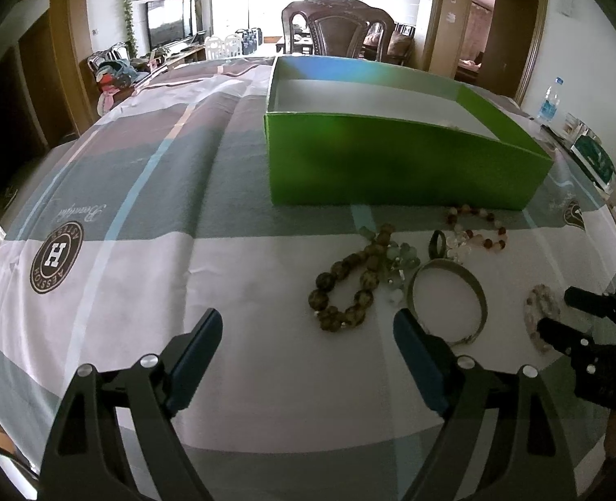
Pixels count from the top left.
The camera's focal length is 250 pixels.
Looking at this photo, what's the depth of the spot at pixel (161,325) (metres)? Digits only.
0.124

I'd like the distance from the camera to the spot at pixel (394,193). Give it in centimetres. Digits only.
18.1

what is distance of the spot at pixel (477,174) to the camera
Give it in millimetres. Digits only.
164

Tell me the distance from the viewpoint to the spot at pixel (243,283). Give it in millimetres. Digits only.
147

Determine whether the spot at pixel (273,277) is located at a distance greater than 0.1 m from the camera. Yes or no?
Yes.

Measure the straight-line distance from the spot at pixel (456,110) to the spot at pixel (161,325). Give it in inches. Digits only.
16.5

